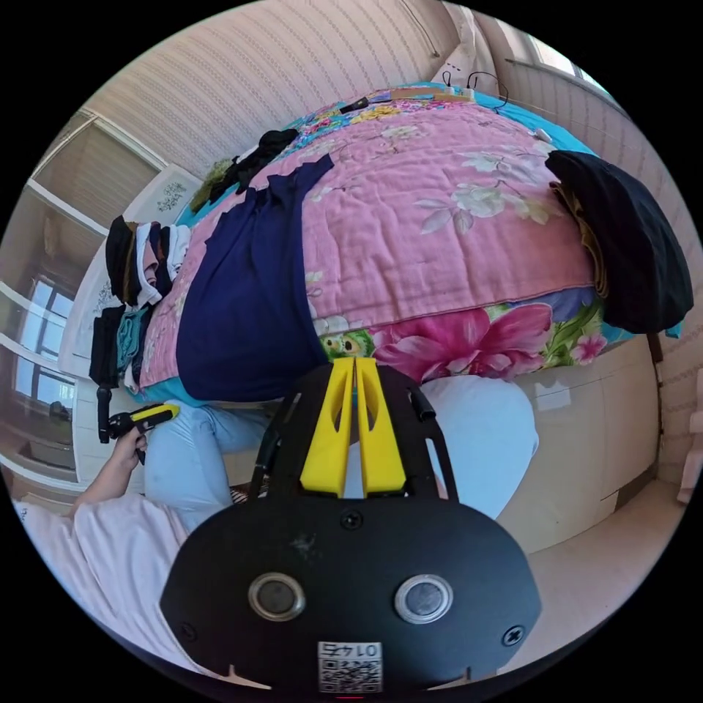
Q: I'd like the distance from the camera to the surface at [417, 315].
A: 225 mm from the camera.
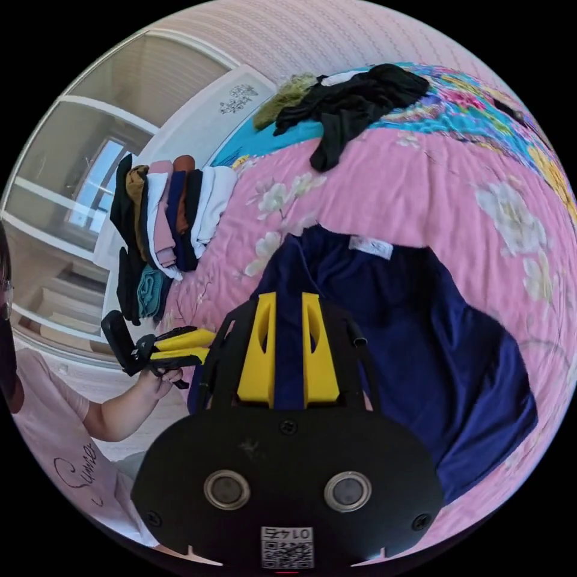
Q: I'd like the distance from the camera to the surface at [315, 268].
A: 225 mm from the camera.
